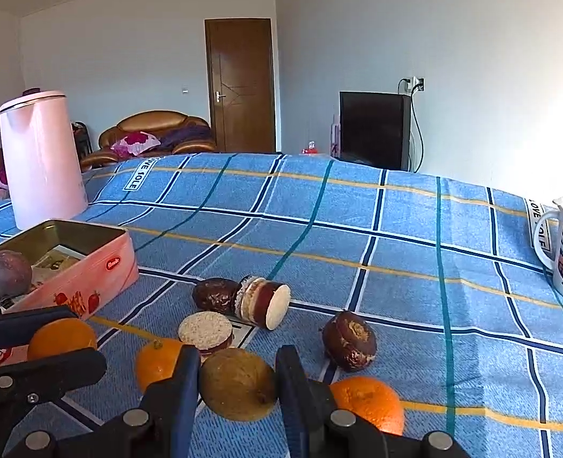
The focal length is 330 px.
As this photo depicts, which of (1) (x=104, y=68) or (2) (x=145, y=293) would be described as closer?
(2) (x=145, y=293)

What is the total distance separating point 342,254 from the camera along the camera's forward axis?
33.4 cm

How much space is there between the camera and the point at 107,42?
132.58 inches

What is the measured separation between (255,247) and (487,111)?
4.288 ft

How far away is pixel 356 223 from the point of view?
1.282 ft

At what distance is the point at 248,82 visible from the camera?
418.7 cm

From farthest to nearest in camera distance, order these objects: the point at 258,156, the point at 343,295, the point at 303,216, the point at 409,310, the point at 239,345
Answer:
the point at 258,156 → the point at 303,216 → the point at 343,295 → the point at 409,310 → the point at 239,345

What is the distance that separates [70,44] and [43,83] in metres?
0.639

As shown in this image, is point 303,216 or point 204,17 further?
point 204,17

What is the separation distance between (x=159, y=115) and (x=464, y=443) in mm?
4122

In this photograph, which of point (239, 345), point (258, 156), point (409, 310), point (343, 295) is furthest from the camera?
point (258, 156)

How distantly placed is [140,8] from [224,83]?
1.603 m

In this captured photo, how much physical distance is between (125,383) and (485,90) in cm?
151.6

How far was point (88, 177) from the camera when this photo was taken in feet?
1.922

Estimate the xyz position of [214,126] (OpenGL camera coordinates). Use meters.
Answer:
(-0.866, 1.405, -4.256)

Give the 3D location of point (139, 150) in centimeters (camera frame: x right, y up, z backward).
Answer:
(-148.3, 86.8, -321.8)

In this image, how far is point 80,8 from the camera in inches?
120.21

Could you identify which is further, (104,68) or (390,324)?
(104,68)

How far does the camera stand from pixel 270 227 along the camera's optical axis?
0.395 m

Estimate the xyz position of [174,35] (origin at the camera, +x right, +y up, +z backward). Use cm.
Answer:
(-127.1, 258.6, -361.6)

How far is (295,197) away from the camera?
43.3 centimetres

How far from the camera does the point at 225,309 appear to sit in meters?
0.229

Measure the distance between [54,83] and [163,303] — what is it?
4.674 metres
